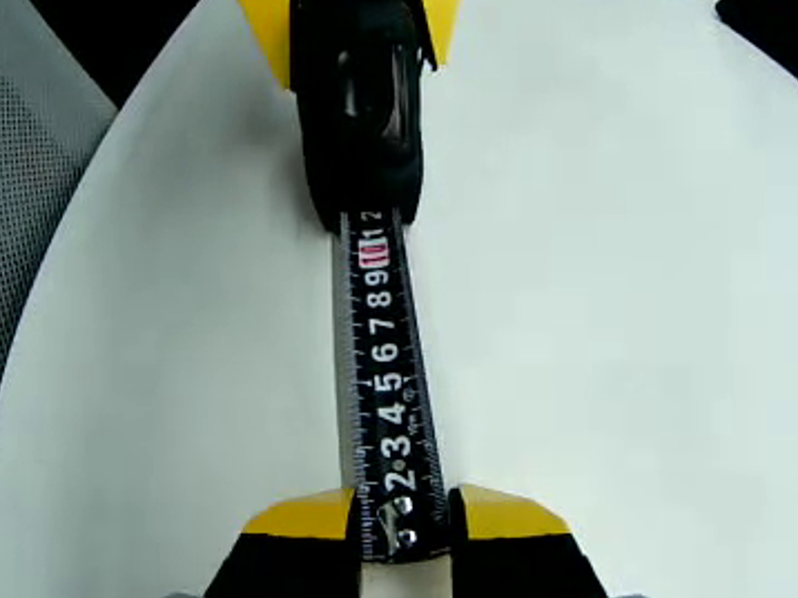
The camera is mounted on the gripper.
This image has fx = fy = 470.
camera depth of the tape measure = 11.1 cm
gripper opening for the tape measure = 2.1 cm
